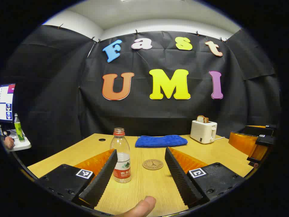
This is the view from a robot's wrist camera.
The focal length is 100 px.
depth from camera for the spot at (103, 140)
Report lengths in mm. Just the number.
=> 569
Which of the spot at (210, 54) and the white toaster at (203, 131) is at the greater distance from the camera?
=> spot at (210, 54)
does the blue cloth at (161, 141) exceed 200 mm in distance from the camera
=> yep
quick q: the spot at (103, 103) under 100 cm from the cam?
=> yep
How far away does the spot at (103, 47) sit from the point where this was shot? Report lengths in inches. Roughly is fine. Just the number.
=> 31
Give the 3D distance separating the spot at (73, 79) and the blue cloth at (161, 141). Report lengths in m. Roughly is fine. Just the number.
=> 0.91
